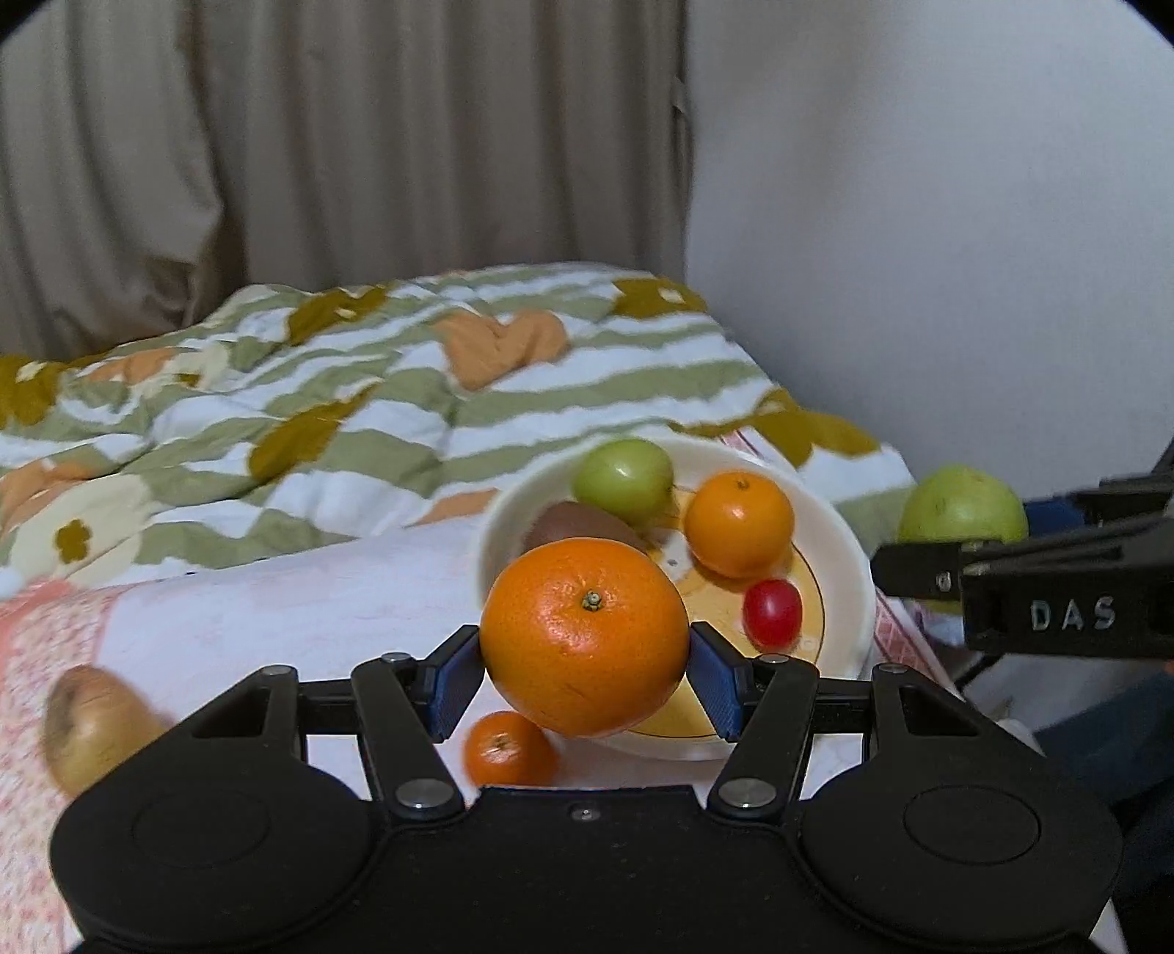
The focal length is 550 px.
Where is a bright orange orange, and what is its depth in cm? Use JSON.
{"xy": [739, 521], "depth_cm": 26.4}
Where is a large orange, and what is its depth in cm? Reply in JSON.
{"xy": [585, 627], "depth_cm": 12.9}
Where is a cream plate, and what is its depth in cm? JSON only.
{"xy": [829, 564], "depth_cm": 27.8}
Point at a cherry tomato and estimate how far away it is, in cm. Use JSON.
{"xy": [772, 604], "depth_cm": 24.6}
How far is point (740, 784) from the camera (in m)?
0.065
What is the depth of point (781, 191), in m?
0.834
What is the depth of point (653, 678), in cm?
13.0
